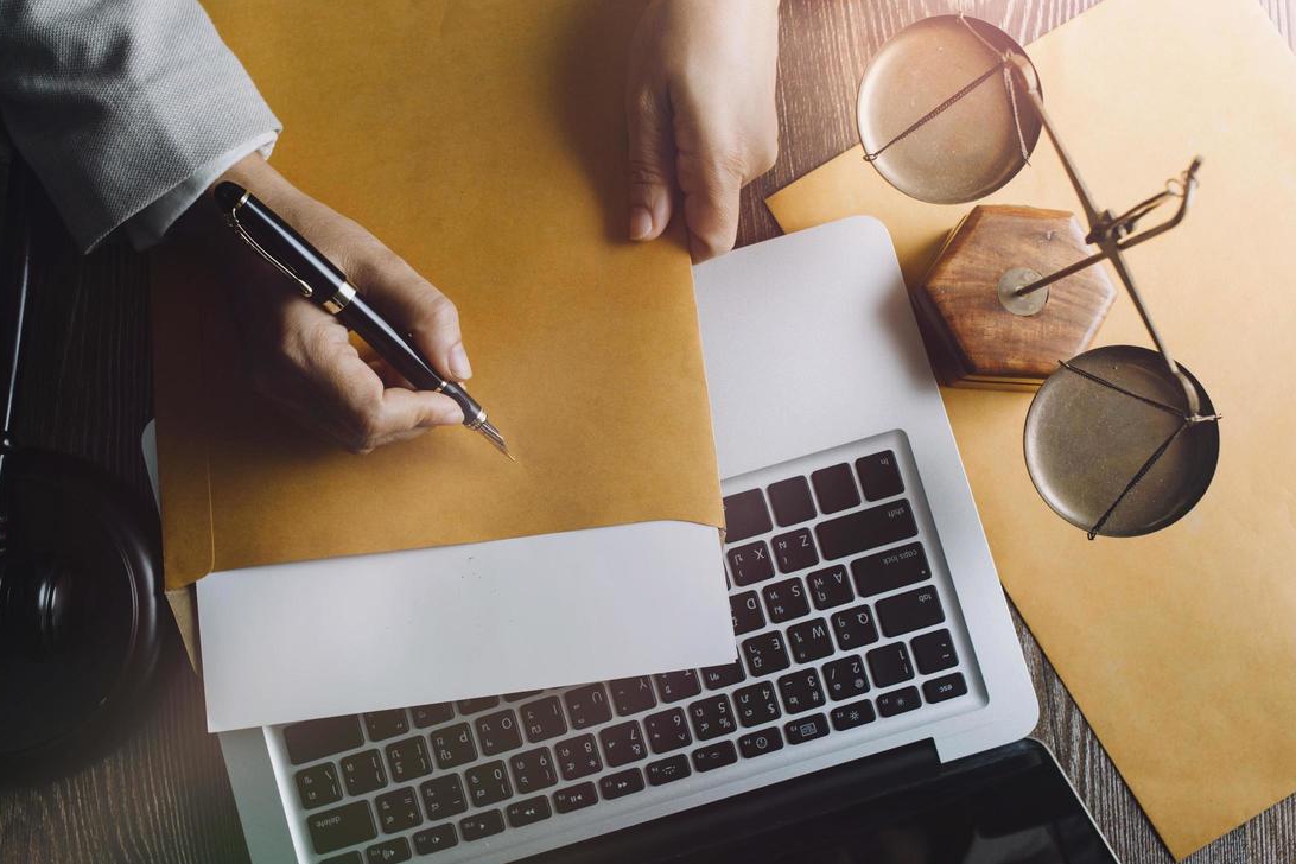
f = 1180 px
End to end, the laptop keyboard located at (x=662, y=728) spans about 26.6 cm.
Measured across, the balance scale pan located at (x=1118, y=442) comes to 7.1 cm.
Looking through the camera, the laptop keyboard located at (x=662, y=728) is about 45.2 cm away.
